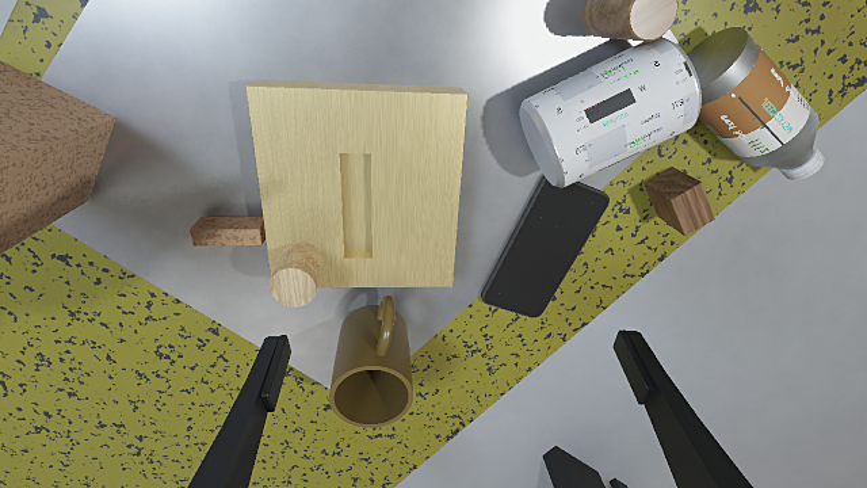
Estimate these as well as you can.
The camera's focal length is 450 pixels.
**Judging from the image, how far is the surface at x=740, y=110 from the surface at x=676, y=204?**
8.2 cm

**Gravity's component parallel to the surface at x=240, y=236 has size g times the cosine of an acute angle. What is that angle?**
87 degrees

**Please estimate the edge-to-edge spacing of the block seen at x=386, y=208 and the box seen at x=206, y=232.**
0.6 cm

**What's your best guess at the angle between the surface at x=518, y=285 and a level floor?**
0 degrees

